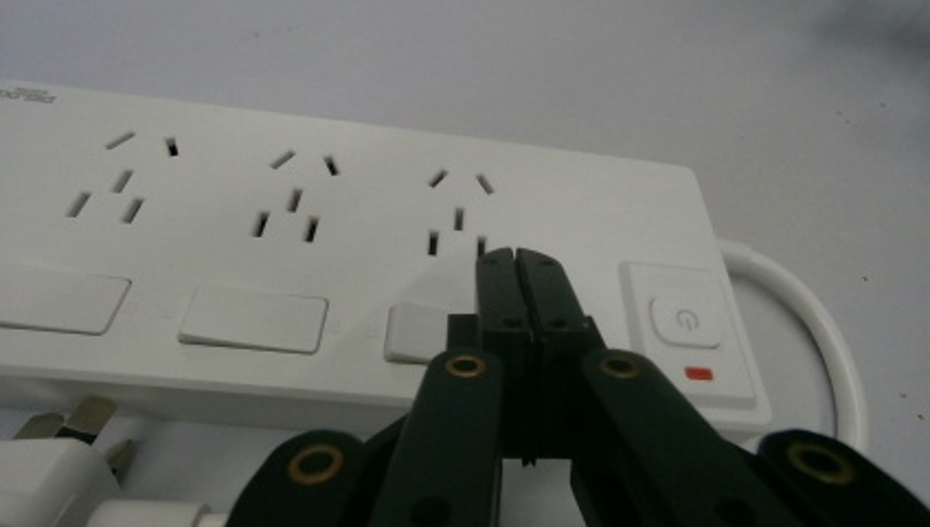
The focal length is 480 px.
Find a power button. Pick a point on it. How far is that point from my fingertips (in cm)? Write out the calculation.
Where the fingertips would meet: pixel (505, 295), depth ≈ 11.4 cm
Power button: pixel (685, 317), depth ≈ 11.9 cm
Ahead = object depth − fingertip depth = 11.9 − 11.4 = 0.5 cm
Right of the fingertips ≈ 4.5 cm
Down from the fingertips ≈ 0.6 cm
Distance = √(ahead² + right² + down²) = √(0.5² + 4.5² + 0.6²) = 4.6 cm
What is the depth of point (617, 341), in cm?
11.5
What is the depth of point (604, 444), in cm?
6.4
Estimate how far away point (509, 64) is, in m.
0.216
